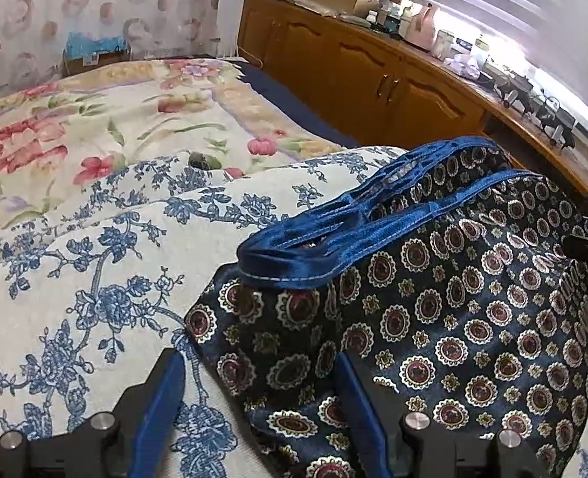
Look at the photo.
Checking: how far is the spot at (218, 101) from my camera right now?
35 in
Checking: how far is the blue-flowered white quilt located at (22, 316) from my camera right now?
4 in
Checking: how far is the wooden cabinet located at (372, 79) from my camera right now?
50 in
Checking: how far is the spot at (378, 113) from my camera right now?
51 in
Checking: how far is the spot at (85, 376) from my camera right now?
4 in
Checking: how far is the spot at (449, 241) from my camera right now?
6 in
